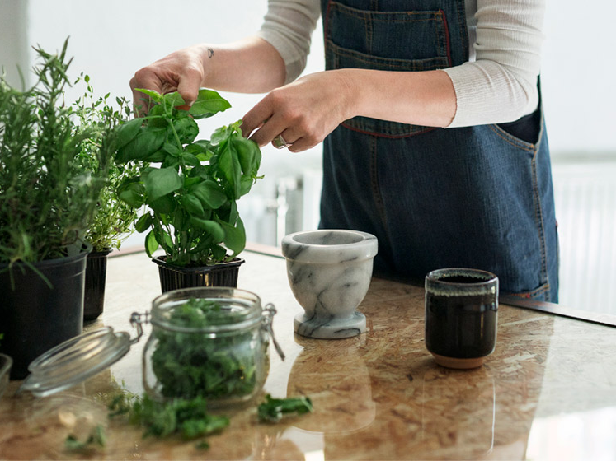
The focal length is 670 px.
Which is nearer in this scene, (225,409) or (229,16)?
(225,409)

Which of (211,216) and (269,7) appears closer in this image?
(211,216)

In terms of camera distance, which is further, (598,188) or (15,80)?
(598,188)

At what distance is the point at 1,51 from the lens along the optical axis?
5.52 feet

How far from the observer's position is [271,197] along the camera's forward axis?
2.52 m

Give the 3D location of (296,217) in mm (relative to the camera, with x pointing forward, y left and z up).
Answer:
(2632, 45, 50)

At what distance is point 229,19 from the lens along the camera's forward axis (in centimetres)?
221

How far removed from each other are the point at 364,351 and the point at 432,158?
0.50m

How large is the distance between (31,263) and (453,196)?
0.79 metres

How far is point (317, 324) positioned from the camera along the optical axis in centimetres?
93

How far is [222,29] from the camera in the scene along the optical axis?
2191 millimetres

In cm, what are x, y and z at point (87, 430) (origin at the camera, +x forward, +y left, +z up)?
(65, 21, -20)

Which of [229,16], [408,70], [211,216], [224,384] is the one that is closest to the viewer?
[224,384]

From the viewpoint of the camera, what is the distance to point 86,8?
6.06ft

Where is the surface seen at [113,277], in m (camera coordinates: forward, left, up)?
(1.24, 0.36, -0.09)

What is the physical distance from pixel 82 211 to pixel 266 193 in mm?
1815

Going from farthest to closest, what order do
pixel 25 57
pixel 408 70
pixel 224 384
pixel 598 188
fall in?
pixel 598 188 > pixel 25 57 > pixel 408 70 > pixel 224 384

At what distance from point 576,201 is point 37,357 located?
8.09 feet

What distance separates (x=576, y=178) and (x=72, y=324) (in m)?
2.40

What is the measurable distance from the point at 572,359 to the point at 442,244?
46 cm

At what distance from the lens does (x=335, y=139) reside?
144cm

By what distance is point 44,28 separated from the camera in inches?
69.5

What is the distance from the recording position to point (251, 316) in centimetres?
68
